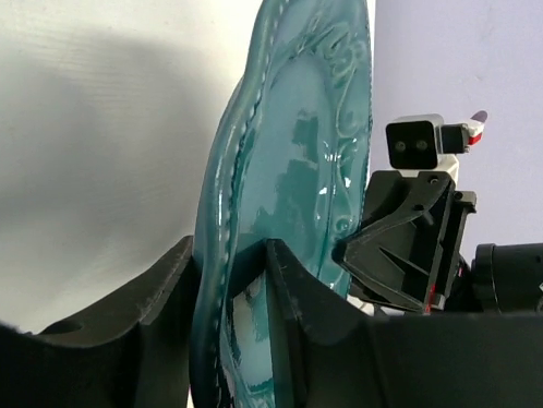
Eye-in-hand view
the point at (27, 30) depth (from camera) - 19.6 cm.
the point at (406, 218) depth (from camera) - 27.1 cm.
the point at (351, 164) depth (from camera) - 22.4 cm.
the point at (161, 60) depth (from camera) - 27.4 cm.
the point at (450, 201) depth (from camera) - 30.4 cm.
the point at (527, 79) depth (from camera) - 61.3 cm.
